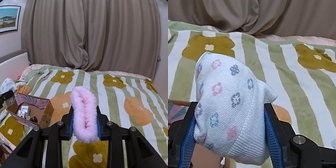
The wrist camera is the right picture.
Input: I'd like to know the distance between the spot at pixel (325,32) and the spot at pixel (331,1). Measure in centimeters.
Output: Roughly 23.0 centimeters.
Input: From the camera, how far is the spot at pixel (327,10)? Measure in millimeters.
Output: Roughly 1044 millimeters from the viewpoint.
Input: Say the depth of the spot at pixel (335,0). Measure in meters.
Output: Maybe 0.993 meters.
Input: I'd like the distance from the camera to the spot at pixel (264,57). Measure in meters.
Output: 0.816 meters.
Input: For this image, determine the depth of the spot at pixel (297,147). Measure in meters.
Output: The camera is 0.078 meters from the spot at pixel (297,147).
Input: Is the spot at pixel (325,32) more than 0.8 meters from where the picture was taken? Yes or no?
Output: Yes.
